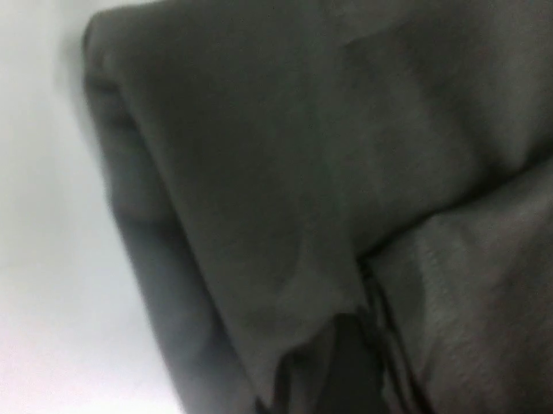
[request] Can you estimate how far the spot at (469, 337) is from the spot at (120, 316), in metres?
[reply] Around 0.131 meters.
[request] Can you estimate how far the spot at (230, 125) is from the spot at (74, 240), in metres?
[reply] Around 0.066 meters.
[request] Can you estimate how far the spot at (219, 308) is from the spot at (461, 187), in metres?
[reply] Around 0.112 meters.
